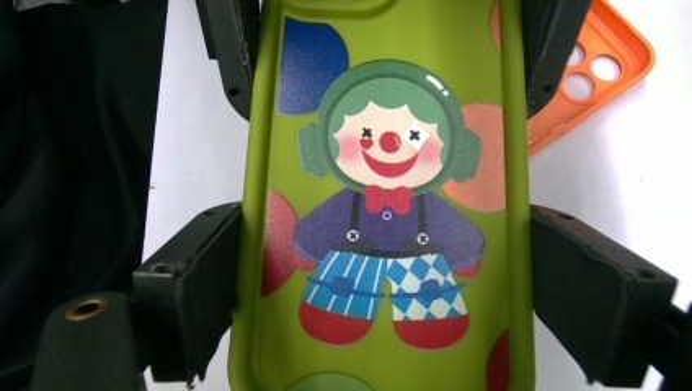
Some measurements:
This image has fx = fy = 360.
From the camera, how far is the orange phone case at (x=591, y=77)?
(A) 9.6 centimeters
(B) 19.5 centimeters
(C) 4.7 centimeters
B
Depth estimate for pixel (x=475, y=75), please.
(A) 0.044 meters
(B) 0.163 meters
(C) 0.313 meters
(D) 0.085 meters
D
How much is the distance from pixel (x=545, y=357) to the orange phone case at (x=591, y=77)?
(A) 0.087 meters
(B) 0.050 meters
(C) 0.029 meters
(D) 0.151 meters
D
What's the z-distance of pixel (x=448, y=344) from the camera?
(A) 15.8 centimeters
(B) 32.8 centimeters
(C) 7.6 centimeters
C
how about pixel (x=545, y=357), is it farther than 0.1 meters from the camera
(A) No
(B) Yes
B
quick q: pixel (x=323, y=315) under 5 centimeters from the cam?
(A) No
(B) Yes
A
